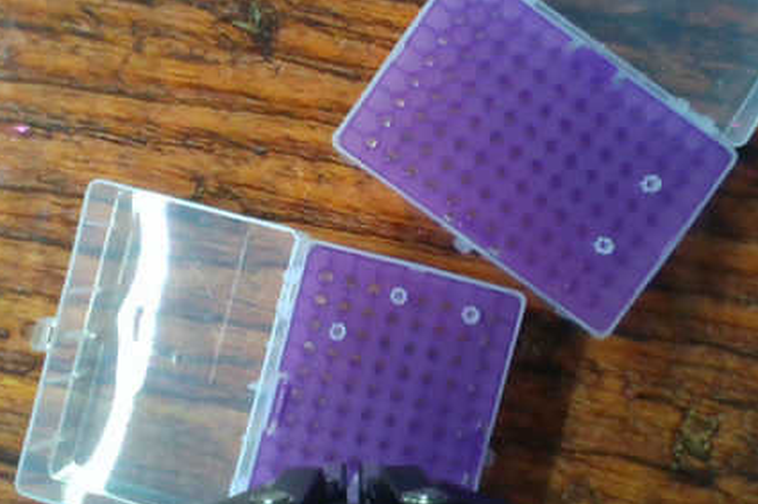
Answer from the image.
Q1. What would the lighter purple holder at 506,122 measure tip to tip? A rough figure will do.
A1. 121 mm

Q2. Width across the lighter purple holder at 506,122, please. A rough figure will do.
A2. 86 mm

Q3. What distance separates the darker purple rack at 403,331 from the camera? A rough figure will do.
A3. 289 mm

